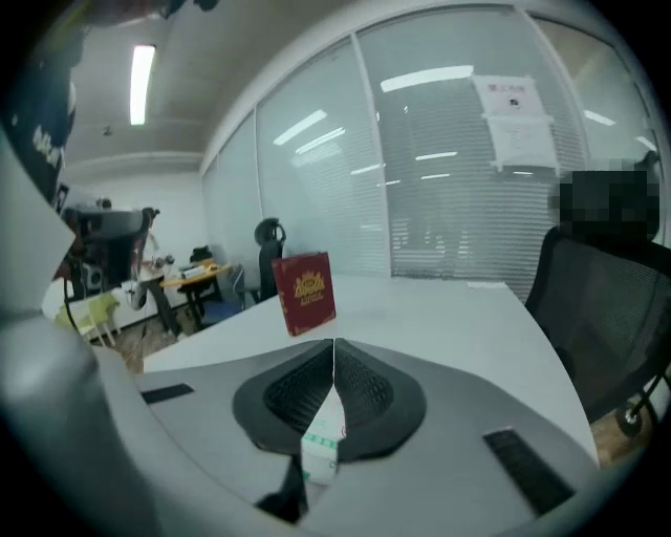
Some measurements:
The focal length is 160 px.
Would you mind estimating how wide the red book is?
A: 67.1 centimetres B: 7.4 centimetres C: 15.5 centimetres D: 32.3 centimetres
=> C
